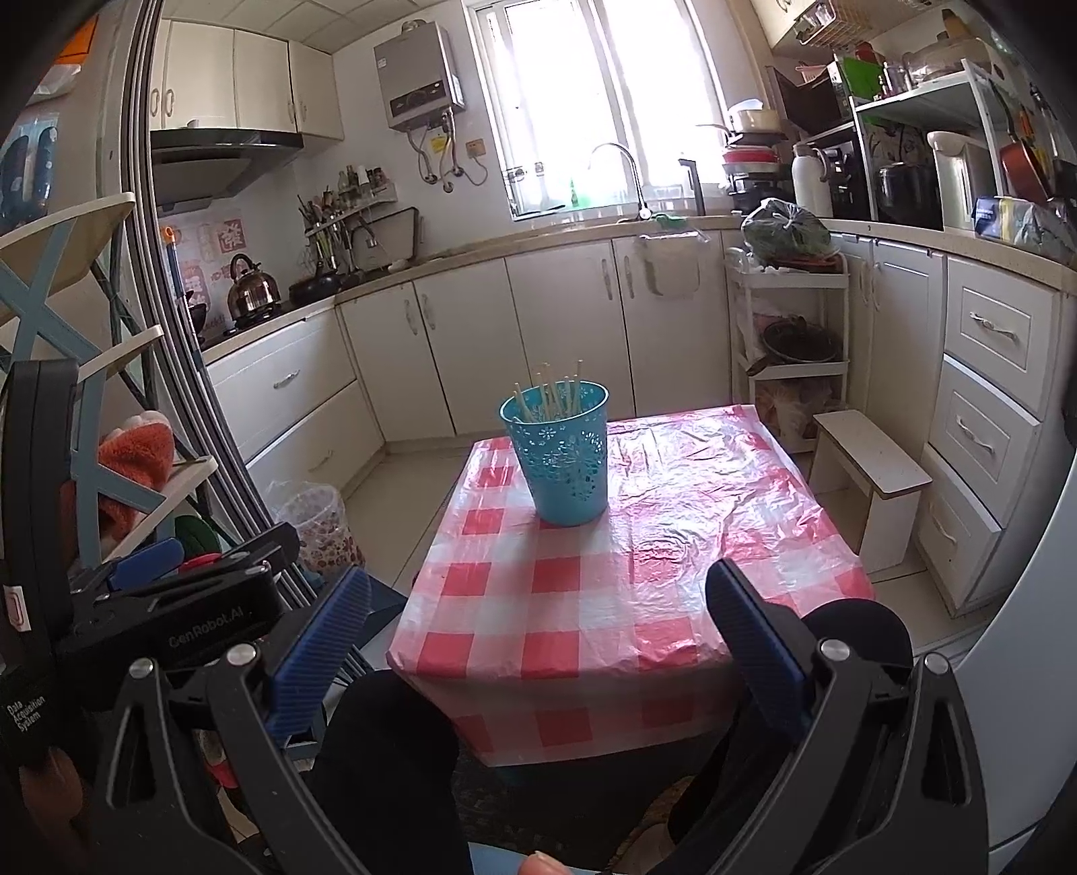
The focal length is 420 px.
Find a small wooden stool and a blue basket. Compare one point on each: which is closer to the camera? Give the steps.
Small wooden stool: at (858, 457), depth ≈ 75.1 cm
Blue basket: at (563, 457), depth ≈ 47.9 cm
Comparison: 47.9 < 75.1
Answer: blue basket
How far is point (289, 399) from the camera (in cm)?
125.6
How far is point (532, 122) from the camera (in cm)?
148.9
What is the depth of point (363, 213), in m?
1.70
